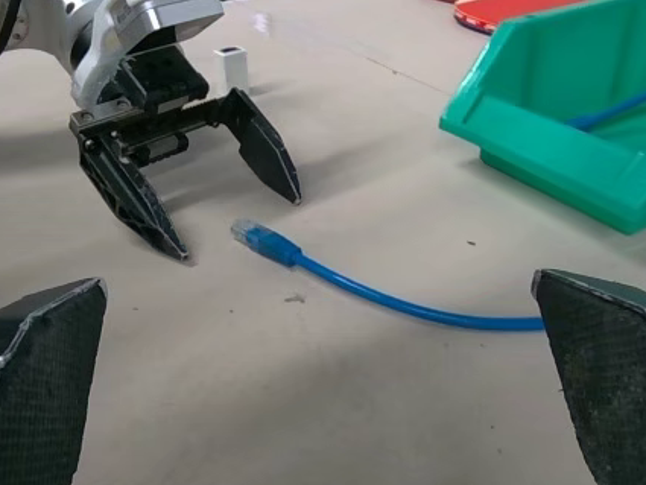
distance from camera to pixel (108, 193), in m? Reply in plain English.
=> Close to 0.290 metres.
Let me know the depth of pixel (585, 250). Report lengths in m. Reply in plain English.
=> Close to 0.278 metres.
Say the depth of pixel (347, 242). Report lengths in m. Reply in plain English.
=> The camera is 0.286 metres from pixel (347, 242).
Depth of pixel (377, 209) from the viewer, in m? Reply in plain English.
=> 0.310 metres or so.
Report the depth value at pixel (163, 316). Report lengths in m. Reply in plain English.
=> Somewhere near 0.244 metres.
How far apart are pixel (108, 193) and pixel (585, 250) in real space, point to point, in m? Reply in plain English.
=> About 0.224 metres apart.
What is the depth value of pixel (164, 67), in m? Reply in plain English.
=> Somewhere near 0.288 metres.
